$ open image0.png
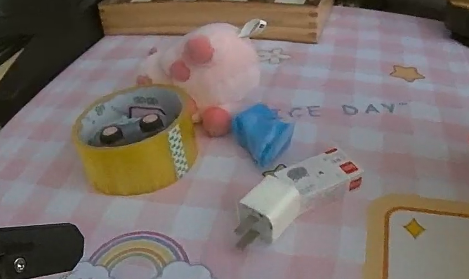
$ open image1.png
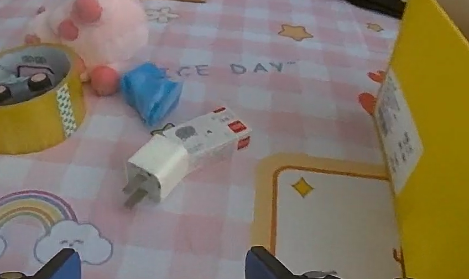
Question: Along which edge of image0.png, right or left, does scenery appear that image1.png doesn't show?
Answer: Left

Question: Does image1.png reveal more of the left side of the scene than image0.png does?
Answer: No

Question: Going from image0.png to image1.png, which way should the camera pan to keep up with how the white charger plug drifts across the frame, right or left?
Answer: Left

